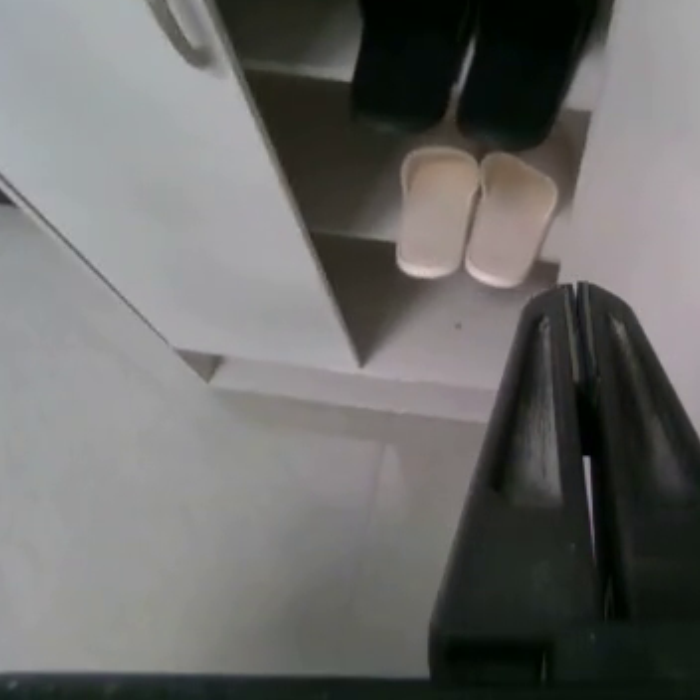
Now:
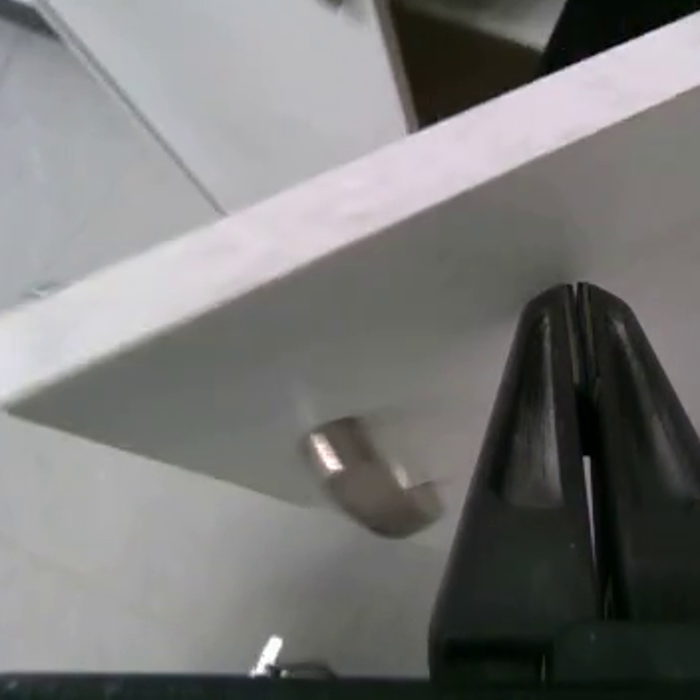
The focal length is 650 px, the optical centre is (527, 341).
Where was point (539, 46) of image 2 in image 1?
[349, 77]
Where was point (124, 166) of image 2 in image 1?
out of view
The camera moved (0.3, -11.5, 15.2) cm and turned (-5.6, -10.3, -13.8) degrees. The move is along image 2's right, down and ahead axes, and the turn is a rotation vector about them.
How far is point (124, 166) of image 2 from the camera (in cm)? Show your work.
Same point in image 1: out of view, so can't triangulate
Depth ≈ 107.5 cm
